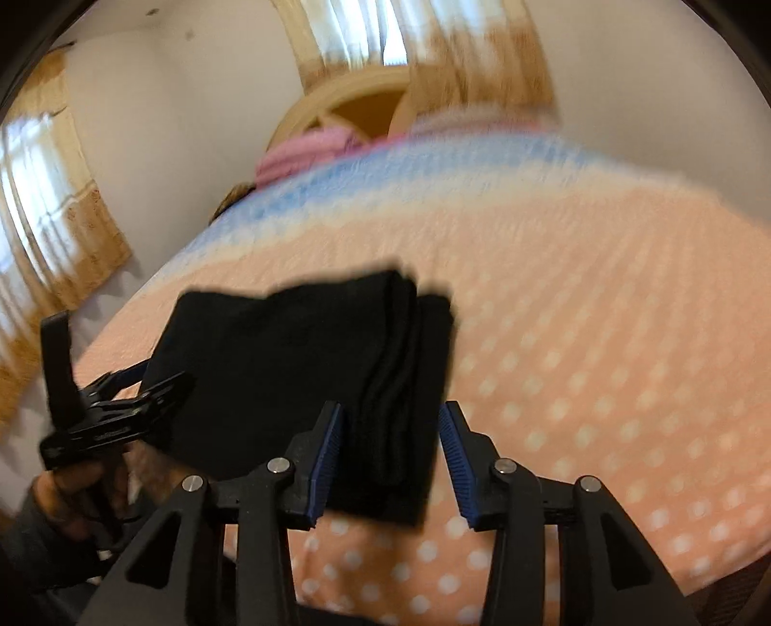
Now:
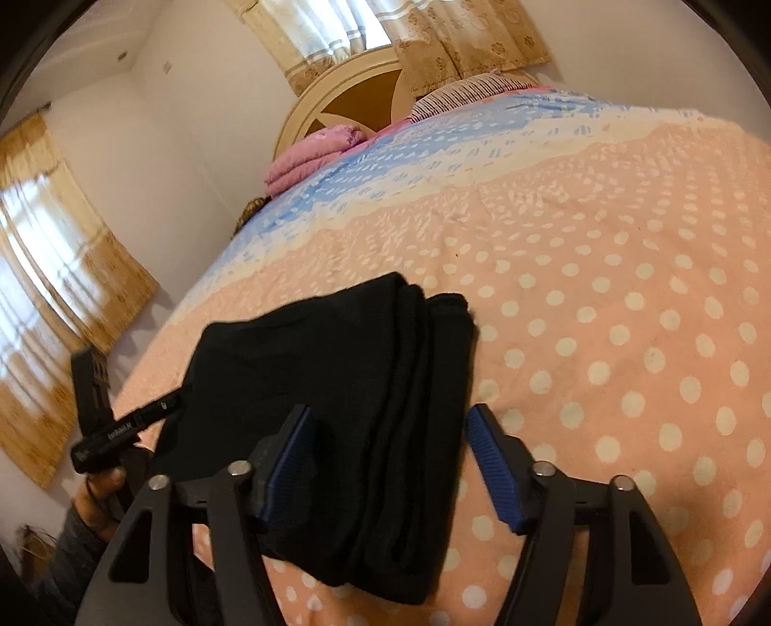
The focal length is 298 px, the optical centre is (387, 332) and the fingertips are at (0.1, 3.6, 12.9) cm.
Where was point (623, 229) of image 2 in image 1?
[589, 265]
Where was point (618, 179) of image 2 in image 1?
[591, 224]
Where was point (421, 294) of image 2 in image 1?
[414, 292]
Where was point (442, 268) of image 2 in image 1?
[431, 276]
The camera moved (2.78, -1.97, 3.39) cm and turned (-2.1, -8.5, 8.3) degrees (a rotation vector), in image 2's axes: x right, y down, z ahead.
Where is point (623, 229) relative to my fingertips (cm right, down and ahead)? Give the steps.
In image 1: (589, 265)
Lens distortion: too large to triangulate
Estimated depth: about 11.6 cm
Right of the camera: about 12.8 cm
Down from the camera: about -5.6 cm
From the fingertips = (right, down, depth) - fingertips = (12.8, -5.6, 11.6) - (0.1, 3.6, 12.9) = (12.7, -9.2, -1.3) cm
Would the fingertips close on that exact spot? no
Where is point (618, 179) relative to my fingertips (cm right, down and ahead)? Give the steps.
In image 1: (591, 224)
Lens distortion: too large to triangulate
Estimated depth: about 15.7 cm
Right of the camera: about 18.2 cm
Down from the camera: about -12.1 cm
From the fingertips = (right, down, depth) - fingertips = (18.2, -12.1, 15.7) - (0.1, 3.6, 12.9) = (18.1, -15.7, 2.8) cm
Would the fingertips close on that exact spot? no
